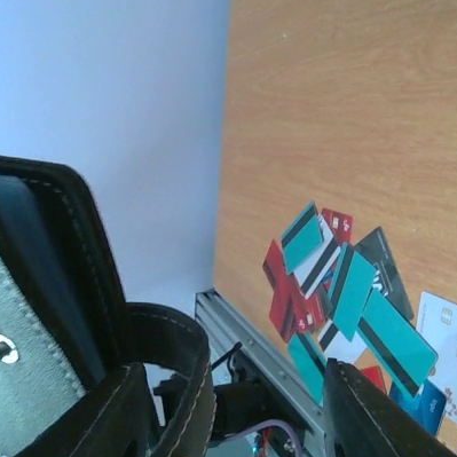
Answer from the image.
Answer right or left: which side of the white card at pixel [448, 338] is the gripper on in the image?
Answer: Left
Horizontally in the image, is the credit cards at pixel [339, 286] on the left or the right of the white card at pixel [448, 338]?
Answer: Left
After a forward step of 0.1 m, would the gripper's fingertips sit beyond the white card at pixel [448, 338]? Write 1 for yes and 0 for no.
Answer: 0
